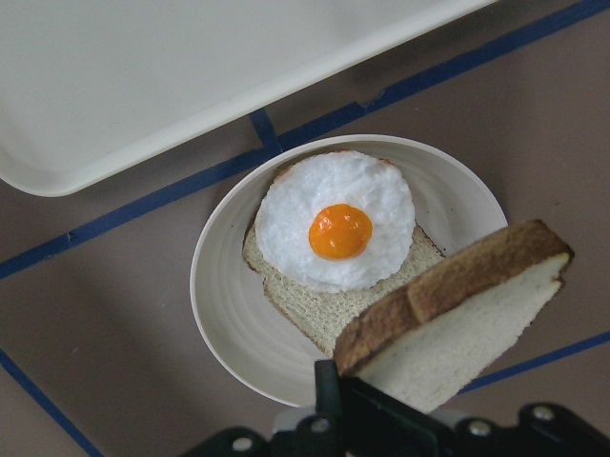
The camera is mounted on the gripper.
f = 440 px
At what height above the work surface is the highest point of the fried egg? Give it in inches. 1.3 inches
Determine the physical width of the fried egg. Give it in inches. 3.6 inches
